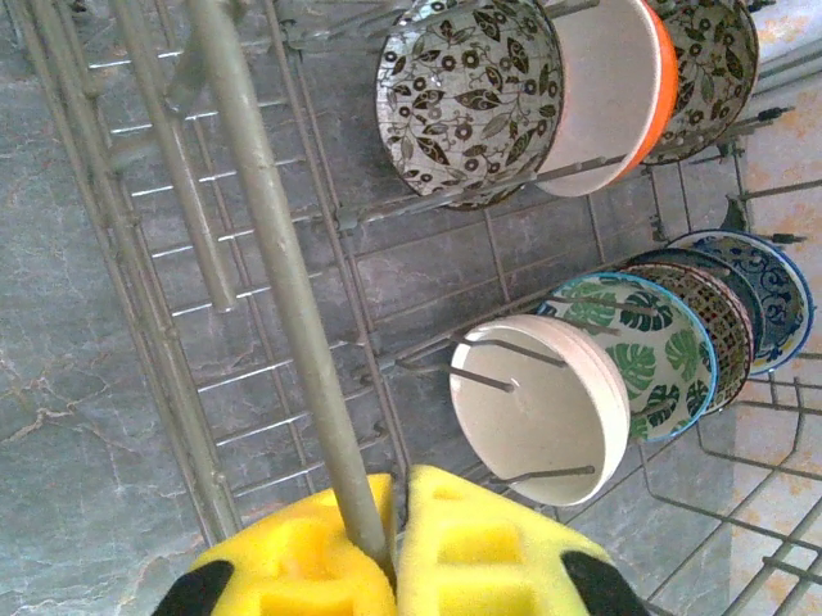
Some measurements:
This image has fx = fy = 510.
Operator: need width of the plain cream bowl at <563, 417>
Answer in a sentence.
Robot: It measures about 11.2 centimetres.
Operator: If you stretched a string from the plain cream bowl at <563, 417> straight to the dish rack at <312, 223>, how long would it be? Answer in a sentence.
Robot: I get 19.2 centimetres.
